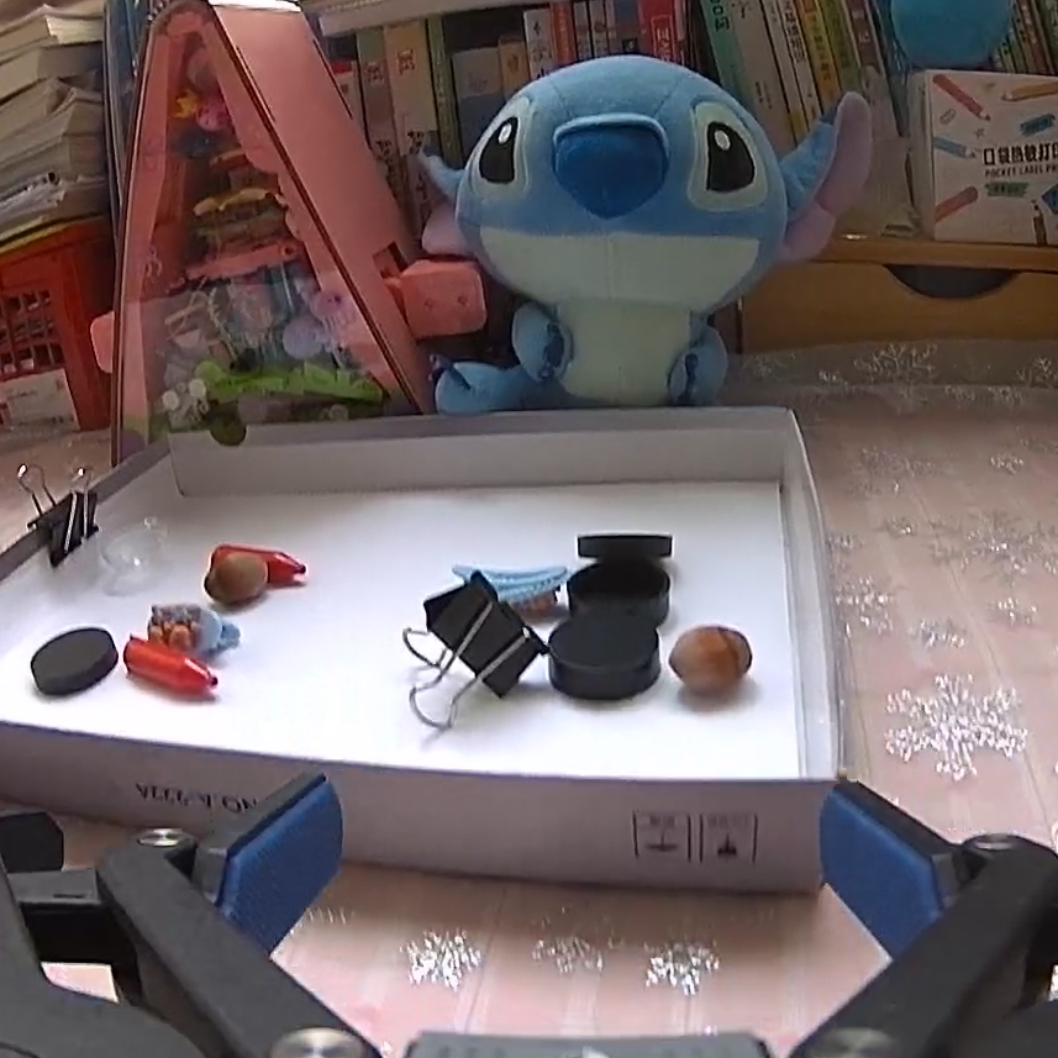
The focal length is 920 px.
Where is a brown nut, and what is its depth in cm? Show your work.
Pixel: (710, 658)
Endpoints: (669, 662), (751, 662)
Apparent size = 751 - 669 = 82 px
Real size ≈ 2.3 cm
Depth = focal length × real size / apparent size = 920 × 2.3 / 82 = 25.8 cm
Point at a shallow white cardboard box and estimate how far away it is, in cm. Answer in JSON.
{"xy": [475, 832], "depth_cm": 19.7}
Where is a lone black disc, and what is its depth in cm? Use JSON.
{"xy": [74, 662], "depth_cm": 28.4}
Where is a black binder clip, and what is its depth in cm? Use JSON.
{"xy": [483, 632], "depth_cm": 25.8}
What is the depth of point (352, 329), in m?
0.402
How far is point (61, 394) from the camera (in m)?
0.525
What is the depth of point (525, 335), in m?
0.403
